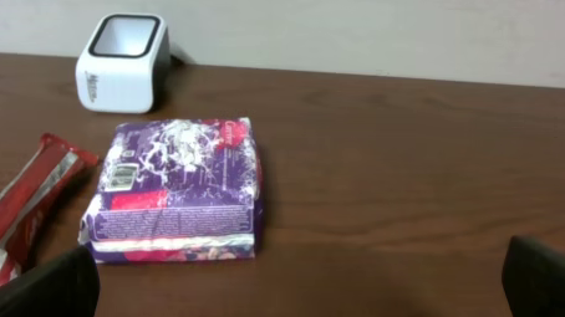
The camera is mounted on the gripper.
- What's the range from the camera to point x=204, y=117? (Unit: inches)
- 18.9 in
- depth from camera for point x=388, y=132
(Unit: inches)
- 18.3 in
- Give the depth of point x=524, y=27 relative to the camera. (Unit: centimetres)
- 54.0 cm
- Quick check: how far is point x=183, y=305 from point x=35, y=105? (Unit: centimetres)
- 35.8 cm
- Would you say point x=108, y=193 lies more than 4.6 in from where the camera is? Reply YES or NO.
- YES
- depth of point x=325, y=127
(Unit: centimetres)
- 46.9 cm
